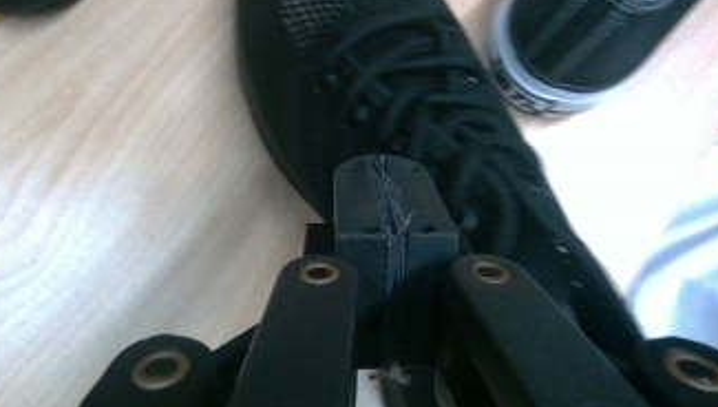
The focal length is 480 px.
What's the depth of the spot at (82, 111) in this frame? 21.8cm.
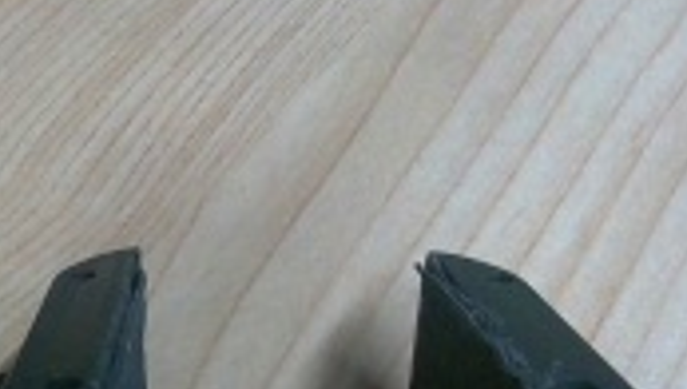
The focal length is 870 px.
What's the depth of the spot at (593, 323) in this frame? 12.3cm.
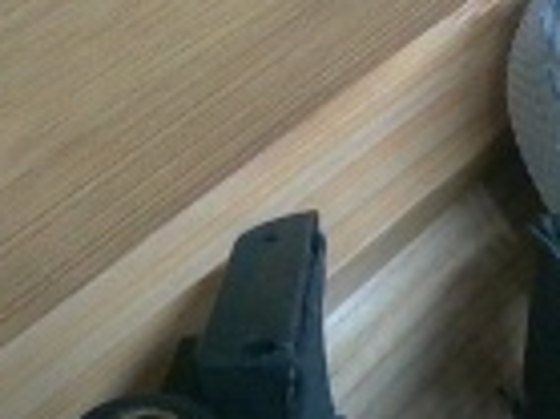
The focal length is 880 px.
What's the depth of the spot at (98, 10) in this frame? 14.3cm.
